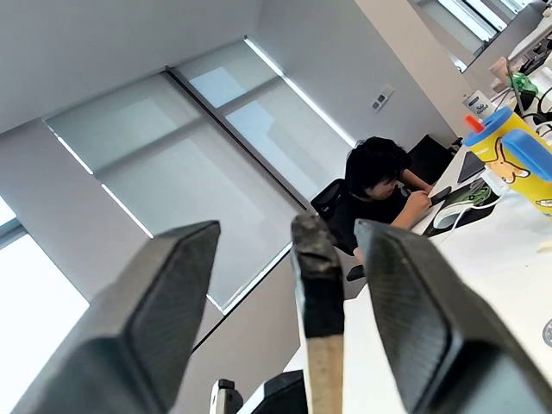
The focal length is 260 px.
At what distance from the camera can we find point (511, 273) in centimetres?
43.5

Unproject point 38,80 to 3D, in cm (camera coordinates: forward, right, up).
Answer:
(150.8, -141.3, 81.7)

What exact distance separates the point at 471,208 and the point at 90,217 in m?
1.923

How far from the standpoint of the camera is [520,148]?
386 millimetres

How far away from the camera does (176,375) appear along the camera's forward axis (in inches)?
2.81

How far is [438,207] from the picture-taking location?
3.080 ft

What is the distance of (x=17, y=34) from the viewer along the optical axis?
1258 millimetres

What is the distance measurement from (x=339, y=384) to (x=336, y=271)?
0.112ft

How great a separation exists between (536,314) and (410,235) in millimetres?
422

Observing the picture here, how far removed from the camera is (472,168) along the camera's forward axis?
962 mm

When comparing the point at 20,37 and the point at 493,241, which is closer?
the point at 493,241

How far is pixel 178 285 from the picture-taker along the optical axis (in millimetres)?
72

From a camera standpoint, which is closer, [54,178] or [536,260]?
[536,260]

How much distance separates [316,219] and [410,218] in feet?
3.217

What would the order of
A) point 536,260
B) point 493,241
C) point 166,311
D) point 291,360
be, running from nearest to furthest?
point 166,311 → point 536,260 → point 493,241 → point 291,360

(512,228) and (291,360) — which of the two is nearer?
(512,228)

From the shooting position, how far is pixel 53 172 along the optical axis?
162.8 centimetres

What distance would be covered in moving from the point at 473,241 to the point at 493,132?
0.913ft

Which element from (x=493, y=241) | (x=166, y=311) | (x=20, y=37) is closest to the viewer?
(x=166, y=311)

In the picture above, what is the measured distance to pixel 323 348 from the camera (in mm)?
70

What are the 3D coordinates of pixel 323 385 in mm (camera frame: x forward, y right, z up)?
(73, 12, -46)

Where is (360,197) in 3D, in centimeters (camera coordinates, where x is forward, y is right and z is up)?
(111.7, 34.4, 9.5)

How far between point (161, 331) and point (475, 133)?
1.866 ft
